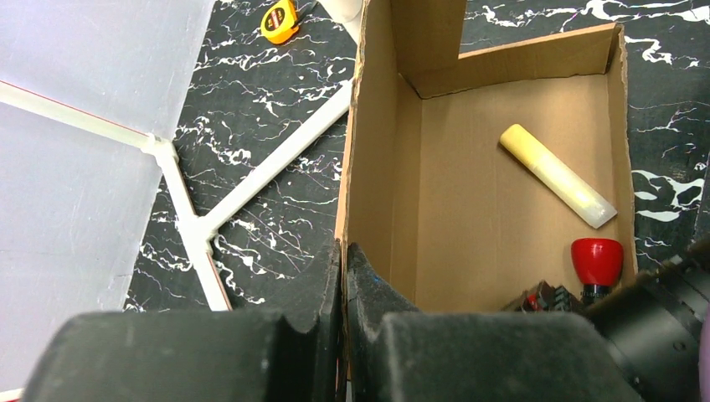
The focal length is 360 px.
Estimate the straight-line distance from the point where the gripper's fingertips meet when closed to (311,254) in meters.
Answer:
0.31

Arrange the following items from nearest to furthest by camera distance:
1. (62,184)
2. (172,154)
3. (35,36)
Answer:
1. (35,36)
2. (62,184)
3. (172,154)

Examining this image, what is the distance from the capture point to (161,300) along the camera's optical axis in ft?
1.89

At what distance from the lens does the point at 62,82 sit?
1.648 feet

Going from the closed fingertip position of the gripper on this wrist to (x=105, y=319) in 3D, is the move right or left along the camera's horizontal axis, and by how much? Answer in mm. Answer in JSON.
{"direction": "left", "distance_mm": 20}

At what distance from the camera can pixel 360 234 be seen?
16.4 centimetres

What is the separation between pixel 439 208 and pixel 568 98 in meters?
0.16

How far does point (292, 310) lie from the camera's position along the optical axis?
78 mm

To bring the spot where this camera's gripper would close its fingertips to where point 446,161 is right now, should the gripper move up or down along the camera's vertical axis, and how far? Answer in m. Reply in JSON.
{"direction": "up", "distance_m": 0.064}

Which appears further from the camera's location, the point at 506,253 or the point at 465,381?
the point at 506,253

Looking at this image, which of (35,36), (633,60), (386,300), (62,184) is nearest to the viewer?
(386,300)

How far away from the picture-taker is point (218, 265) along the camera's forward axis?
526 mm

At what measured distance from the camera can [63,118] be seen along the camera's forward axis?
1.621ft

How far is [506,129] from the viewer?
0.36m

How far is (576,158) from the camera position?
0.33 meters

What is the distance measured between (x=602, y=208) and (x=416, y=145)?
0.18 metres

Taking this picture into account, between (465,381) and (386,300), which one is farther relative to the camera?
(386,300)

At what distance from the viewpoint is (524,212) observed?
0.34 meters

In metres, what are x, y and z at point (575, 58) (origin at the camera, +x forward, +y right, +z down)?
(0.323, 0.205, -0.132)

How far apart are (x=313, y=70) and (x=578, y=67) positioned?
323mm

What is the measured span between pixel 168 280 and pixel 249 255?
0.17 metres

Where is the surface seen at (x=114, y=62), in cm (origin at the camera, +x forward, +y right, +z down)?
(55.1, -36.1, -21.9)

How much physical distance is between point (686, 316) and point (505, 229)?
19.7 cm

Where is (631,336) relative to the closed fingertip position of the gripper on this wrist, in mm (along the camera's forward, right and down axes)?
(14, 132, 42)

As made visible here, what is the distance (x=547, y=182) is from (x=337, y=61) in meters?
0.31

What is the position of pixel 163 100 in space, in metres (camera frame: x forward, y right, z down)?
(0.625, -0.321, -0.180)

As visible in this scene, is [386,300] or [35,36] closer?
[386,300]
